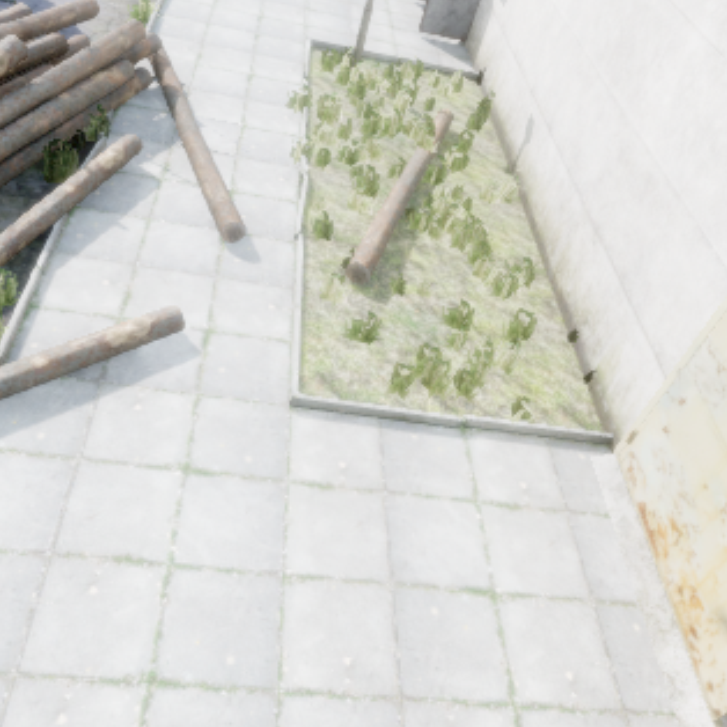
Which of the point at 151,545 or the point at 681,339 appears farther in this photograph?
the point at 681,339

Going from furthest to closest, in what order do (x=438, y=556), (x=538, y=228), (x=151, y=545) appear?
(x=538, y=228), (x=438, y=556), (x=151, y=545)

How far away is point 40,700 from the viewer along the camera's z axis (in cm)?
561

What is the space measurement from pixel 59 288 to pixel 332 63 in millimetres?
8104

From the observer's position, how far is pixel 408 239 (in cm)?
1091

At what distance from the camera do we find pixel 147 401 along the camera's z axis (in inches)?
304

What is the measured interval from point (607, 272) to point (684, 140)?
1.89 m

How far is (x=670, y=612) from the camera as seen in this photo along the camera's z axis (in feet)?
24.1

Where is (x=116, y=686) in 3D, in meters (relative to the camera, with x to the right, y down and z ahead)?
(-1.89, 2.45, 5.80)

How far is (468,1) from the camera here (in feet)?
53.7

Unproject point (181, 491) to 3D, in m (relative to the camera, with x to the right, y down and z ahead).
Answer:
(-1.72, 1.19, 7.09)

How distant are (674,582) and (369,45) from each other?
1275 cm

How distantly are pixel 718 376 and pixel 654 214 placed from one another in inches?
91.6

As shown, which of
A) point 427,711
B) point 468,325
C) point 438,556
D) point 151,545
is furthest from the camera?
point 468,325

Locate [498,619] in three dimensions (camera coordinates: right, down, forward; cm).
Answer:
(124, 231, 696)

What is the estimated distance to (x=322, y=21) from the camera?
636 inches

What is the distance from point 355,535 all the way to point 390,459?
1040 millimetres

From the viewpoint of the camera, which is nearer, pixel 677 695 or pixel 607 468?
pixel 677 695

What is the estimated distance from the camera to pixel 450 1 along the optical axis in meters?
16.3

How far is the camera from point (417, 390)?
8.77m

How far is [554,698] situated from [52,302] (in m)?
6.55

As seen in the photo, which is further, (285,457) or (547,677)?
(285,457)

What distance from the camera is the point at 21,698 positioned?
5586 mm
